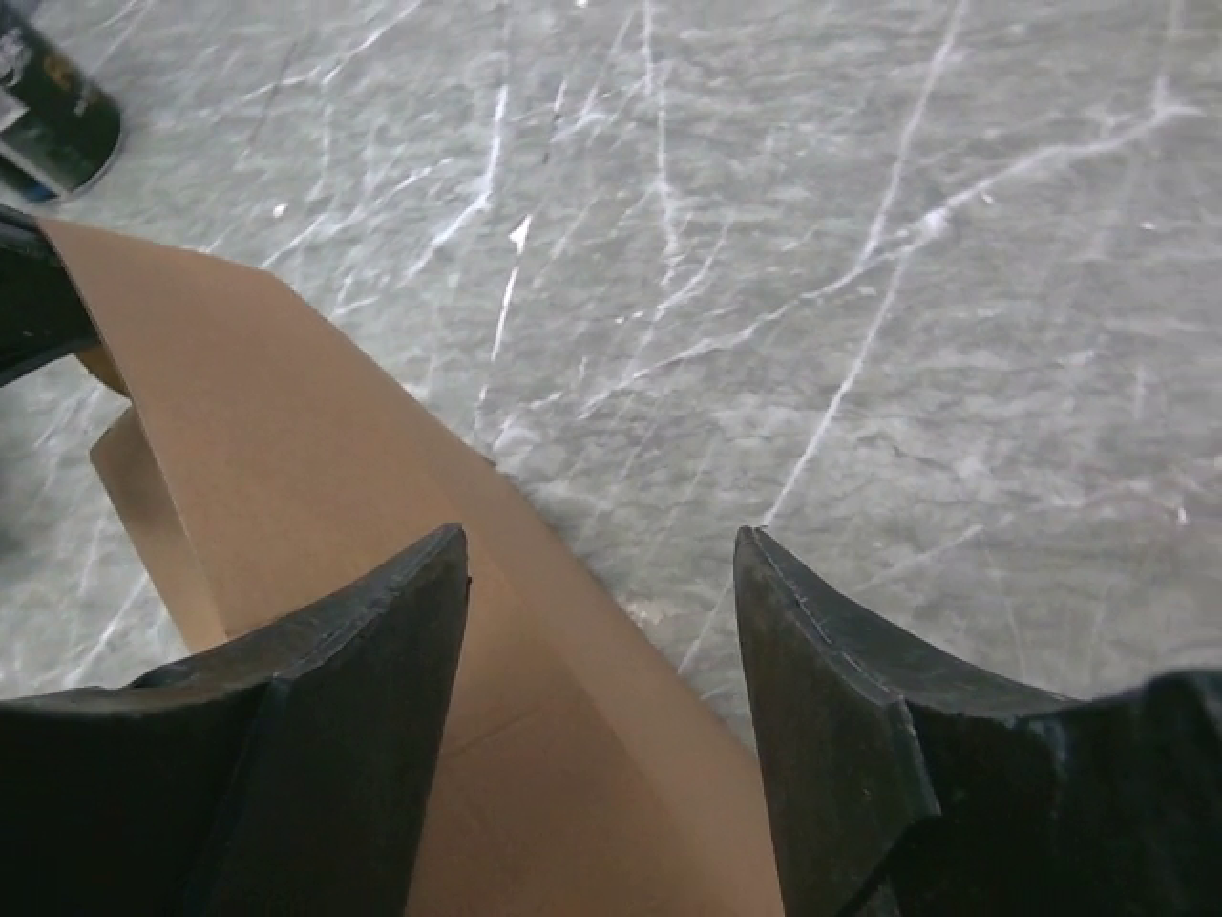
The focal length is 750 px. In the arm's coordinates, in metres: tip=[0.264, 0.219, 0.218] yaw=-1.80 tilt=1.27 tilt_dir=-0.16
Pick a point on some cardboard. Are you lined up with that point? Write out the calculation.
Cardboard: at (270, 467)
Spot straight below the gripper: (718, 666)
Offset right in the picture ≈ -0.075 m
Offset up in the picture ≈ 0.022 m
Picture right, in the arm's axes = (cos(yaw), sin(yaw)) = (cos(-1.80), sin(-1.80)) = (-0.227, -0.974)
Picture up, in the arm's axes = (-sin(yaw), cos(yaw)) = (0.974, -0.227)
Move = offset right × picture right + offset up × picture up = -0.075 × (-0.227, -0.974) + 0.022 × (0.974, -0.227) = (0.038, 0.068) m
Goal = tip + move = (0.264, 0.219) + (0.038, 0.068) = (0.302, 0.287) m
Length of the move = √(0.038² + 0.068²) = 0.078 m
Lined up (within 0.02 m)? 0.078 ≥ 0.02, so no
